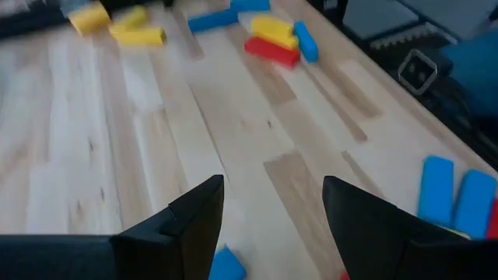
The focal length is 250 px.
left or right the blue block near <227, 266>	left
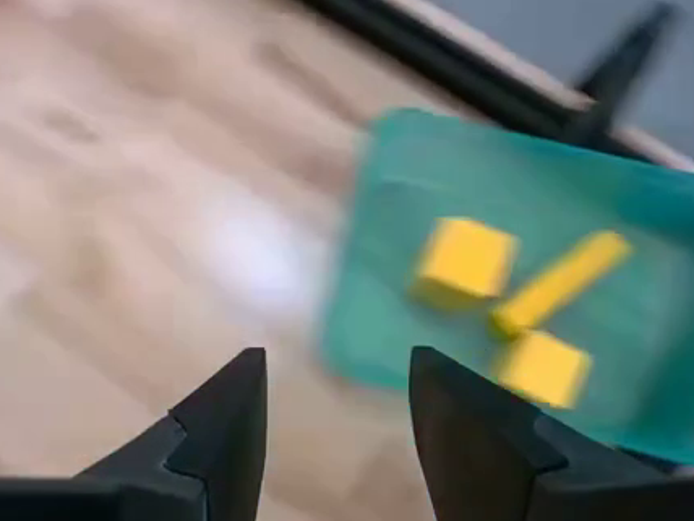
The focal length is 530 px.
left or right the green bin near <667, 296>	right
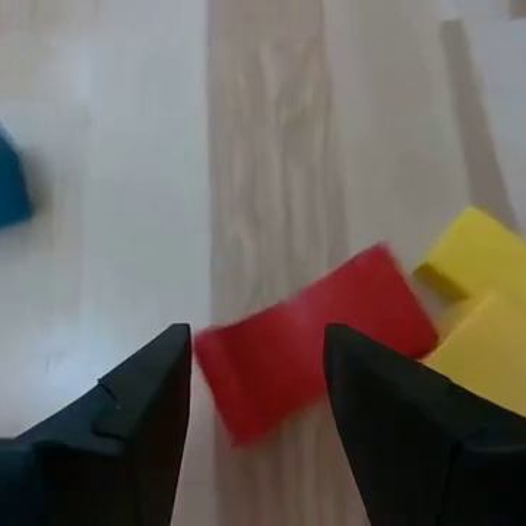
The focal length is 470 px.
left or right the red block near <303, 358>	right
